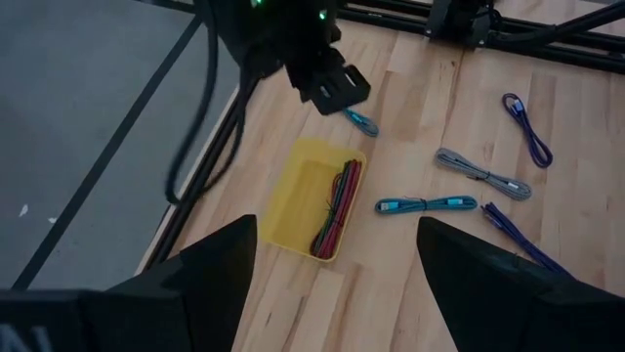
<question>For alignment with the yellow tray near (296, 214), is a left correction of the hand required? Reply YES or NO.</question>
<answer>YES</answer>
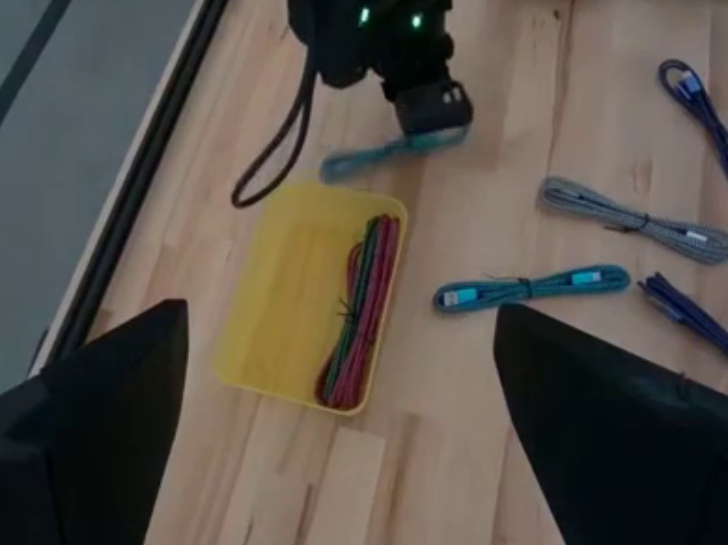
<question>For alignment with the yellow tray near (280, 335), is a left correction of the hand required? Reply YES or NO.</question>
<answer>YES</answer>
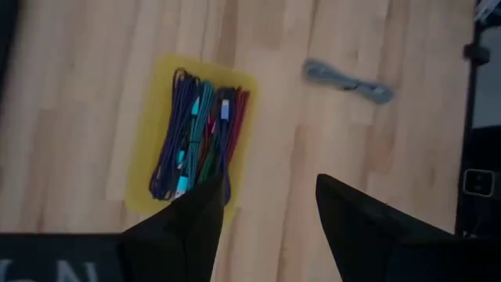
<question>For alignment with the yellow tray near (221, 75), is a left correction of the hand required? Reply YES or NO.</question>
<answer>YES</answer>
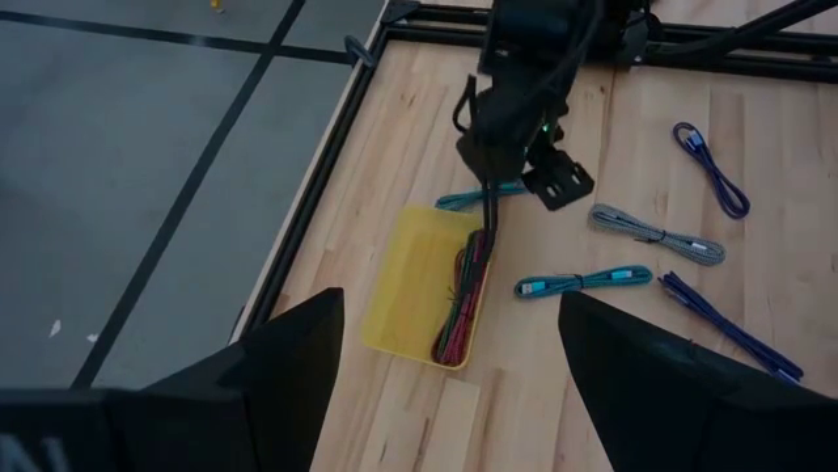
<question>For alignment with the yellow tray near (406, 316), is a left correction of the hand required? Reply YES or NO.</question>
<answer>YES</answer>
